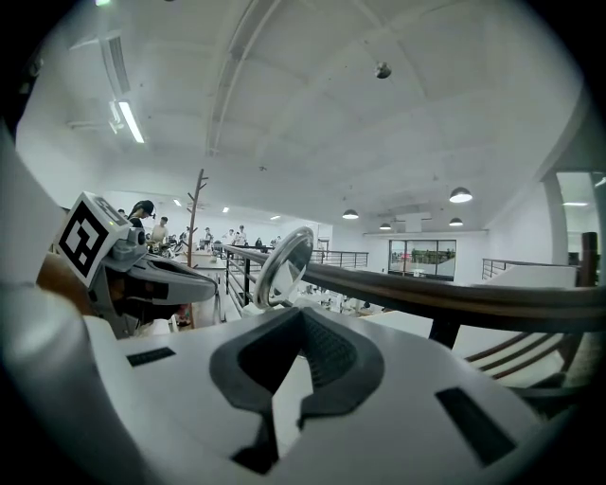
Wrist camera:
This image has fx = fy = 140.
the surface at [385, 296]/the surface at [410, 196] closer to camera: the surface at [385, 296]
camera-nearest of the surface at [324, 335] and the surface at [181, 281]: the surface at [324, 335]
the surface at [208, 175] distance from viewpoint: 352.5 centimetres
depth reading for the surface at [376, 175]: 384.0 centimetres
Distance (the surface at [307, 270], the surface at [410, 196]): 556.7 centimetres
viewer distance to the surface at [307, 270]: 54.4 centimetres
